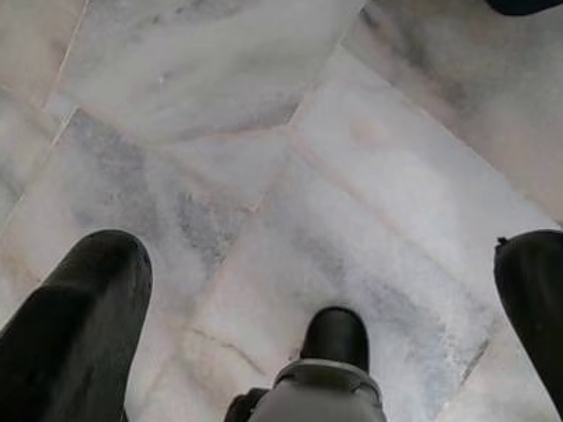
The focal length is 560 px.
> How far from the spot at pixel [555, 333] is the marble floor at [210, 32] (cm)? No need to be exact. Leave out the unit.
65
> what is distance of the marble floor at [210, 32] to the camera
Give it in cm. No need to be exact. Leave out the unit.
68
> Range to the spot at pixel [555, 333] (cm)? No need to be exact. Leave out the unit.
9
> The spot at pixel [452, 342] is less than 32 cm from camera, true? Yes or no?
No.
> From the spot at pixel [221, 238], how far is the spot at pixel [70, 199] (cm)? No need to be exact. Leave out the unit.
20
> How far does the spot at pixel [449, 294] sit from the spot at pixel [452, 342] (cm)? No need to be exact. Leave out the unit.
5
